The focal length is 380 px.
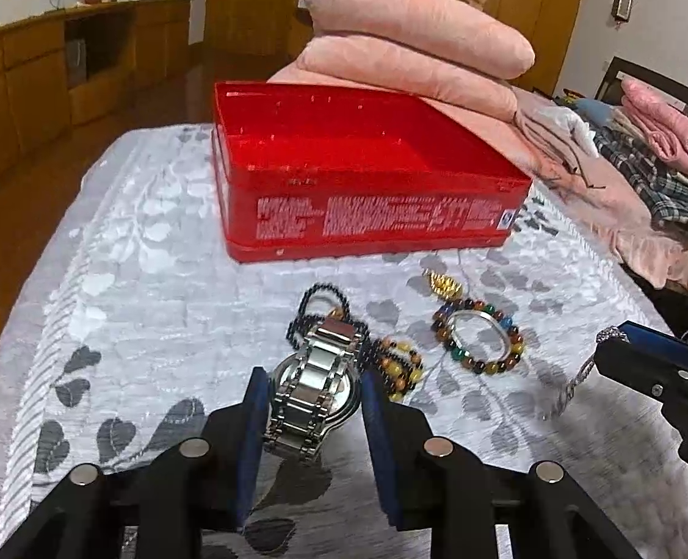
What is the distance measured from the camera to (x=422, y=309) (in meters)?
0.242

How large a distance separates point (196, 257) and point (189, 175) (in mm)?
121

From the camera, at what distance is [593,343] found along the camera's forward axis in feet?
0.814

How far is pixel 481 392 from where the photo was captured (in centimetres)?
19.9

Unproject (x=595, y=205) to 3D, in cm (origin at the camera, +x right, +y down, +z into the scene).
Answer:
(68.9, -19.8, 84.1)

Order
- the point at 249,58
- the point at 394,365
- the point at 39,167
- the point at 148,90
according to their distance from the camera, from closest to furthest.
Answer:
the point at 394,365, the point at 39,167, the point at 148,90, the point at 249,58

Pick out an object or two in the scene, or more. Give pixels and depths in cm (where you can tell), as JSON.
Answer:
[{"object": "white leaf-pattern bed cover", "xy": [144, 292], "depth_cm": 20.3}, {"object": "silver metal watch", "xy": [318, 388], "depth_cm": 11.1}, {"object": "open red tin box", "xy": [364, 170], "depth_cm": 22.1}, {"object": "wooden sideboard", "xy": [10, 85]}, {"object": "multicoloured bead bracelet", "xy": [478, 344]}]

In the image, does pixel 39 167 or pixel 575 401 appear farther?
pixel 39 167

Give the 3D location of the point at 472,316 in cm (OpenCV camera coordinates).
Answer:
(8.9, 2.5, 24.7)

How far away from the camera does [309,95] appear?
391mm

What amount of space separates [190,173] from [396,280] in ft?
0.695

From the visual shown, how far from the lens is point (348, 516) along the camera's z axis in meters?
0.136

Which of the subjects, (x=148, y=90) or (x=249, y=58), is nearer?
(x=148, y=90)

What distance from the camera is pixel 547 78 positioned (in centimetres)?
280.2

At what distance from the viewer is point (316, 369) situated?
11.5cm

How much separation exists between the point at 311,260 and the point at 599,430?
0.756ft

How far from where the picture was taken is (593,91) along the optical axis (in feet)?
7.407

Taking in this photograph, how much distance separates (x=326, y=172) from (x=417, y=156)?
26.9 cm
